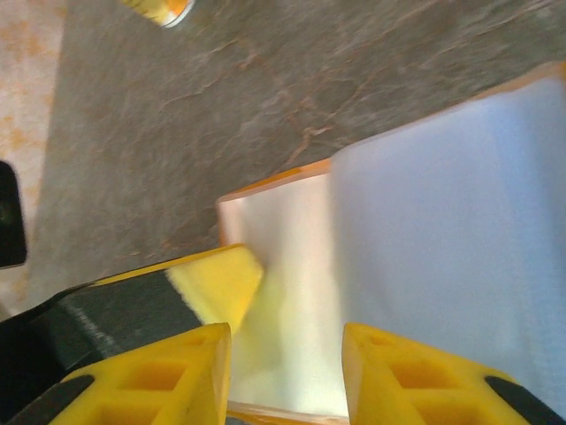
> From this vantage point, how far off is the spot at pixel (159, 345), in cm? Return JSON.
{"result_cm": 8}
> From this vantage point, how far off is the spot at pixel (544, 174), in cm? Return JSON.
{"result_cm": 9}
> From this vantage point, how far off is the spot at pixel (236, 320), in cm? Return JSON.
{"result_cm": 12}
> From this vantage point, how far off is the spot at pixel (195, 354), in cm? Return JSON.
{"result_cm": 7}
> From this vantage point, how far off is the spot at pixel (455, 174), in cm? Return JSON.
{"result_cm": 10}
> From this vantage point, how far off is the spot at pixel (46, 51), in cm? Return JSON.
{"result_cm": 52}
